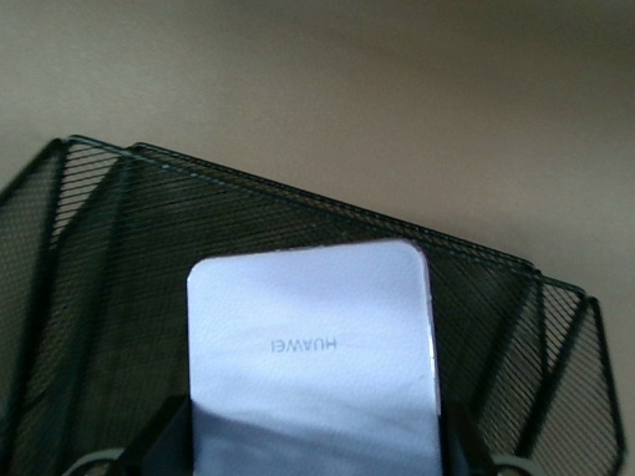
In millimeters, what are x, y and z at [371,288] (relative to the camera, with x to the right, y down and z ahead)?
(16, 15, 140)

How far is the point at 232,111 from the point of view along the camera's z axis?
0.898ft

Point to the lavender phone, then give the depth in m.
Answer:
(310, 376), 0.138 m

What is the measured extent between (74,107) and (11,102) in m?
0.03

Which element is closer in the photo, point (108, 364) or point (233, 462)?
point (233, 462)

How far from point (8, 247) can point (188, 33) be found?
0.489ft

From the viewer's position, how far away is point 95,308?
28.3cm

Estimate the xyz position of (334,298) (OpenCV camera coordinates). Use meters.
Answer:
(0.005, 0.018, 0.141)

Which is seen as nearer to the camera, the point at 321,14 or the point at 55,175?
the point at 55,175

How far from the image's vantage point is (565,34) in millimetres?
265

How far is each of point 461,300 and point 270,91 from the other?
16.5 cm

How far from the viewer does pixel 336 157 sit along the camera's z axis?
27.7 centimetres

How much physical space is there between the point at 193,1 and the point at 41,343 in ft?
0.62

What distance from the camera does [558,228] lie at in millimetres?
281

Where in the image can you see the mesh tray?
[524,315]

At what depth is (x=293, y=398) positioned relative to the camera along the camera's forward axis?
138mm

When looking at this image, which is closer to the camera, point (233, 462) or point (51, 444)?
point (233, 462)

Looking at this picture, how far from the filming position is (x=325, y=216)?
275mm

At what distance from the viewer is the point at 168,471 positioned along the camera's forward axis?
13.4 cm
